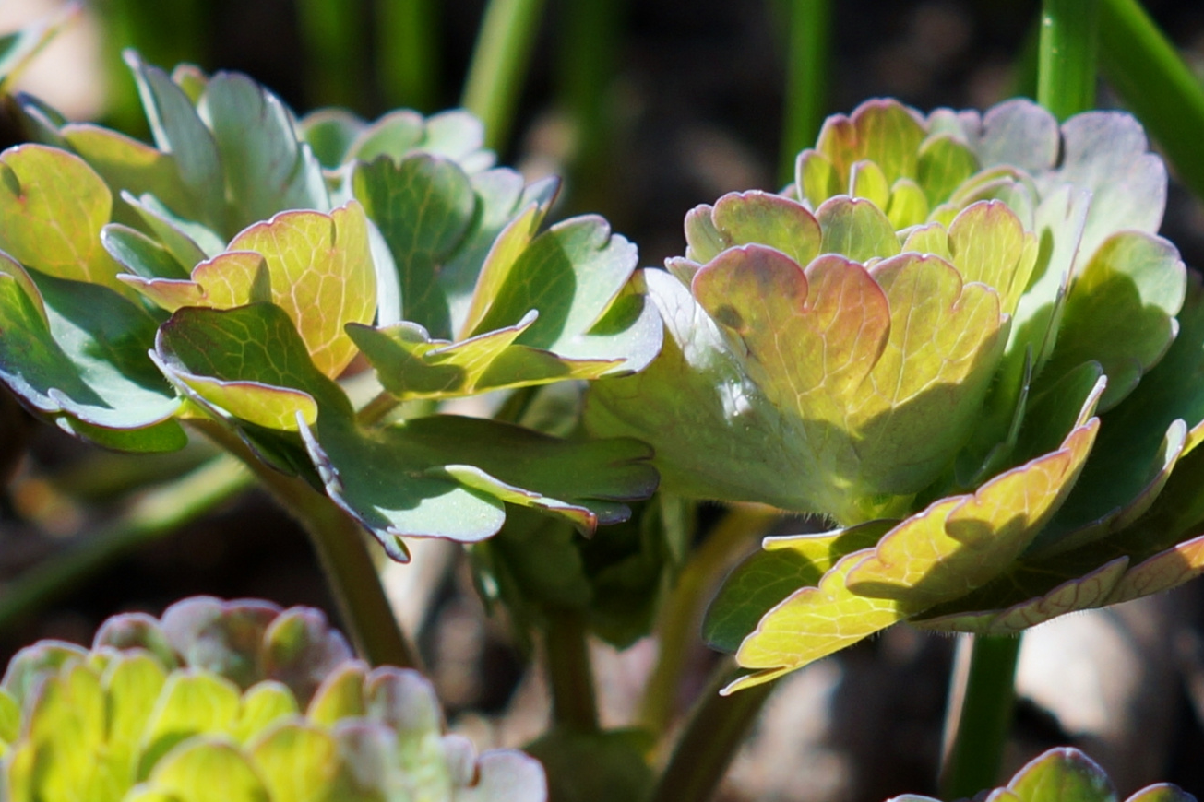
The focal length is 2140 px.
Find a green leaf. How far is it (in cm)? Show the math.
Pixel: (395, 456)
Opposite edges: (158, 349), (619, 519)
Size in the image = √((619 - 158)² + (519 - 349)²) = 491 px
Actual size ≈ 3.4 cm
Distance = focal length × actual size / size in the image = 2140 × 3.4 / 491 = 14.8 cm
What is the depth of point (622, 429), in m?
0.152
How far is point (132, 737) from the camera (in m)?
0.130
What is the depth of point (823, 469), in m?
0.149
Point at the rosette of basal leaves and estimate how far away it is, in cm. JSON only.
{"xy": [955, 389], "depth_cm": 14.2}
